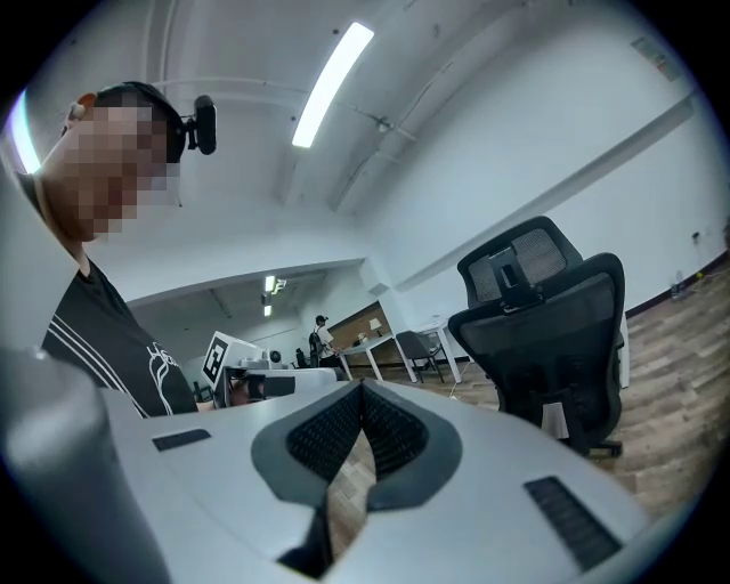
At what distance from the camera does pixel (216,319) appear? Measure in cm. Depth: 438.9 centimetres.
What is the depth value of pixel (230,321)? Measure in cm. Somewhere near 463.1 centimetres.
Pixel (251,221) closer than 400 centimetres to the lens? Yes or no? Yes.
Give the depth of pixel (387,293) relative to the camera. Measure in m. Its depth is about 2.821 metres.
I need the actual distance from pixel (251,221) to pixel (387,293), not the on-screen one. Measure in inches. Around 90.6 inches.
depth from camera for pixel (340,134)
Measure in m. Depth: 1.647 metres.
